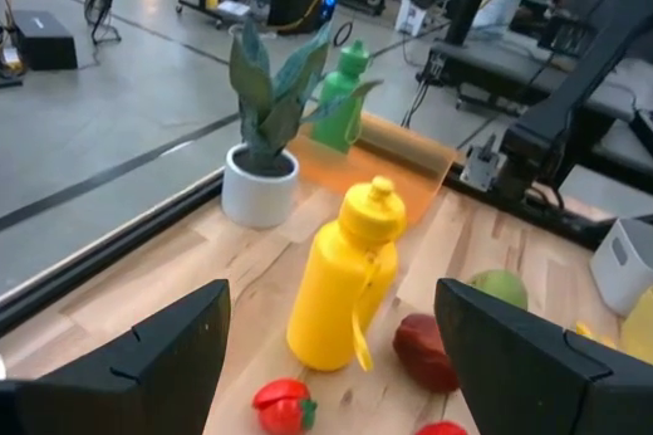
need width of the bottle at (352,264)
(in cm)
6.8 cm

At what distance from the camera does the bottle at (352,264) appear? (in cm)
30.5 cm

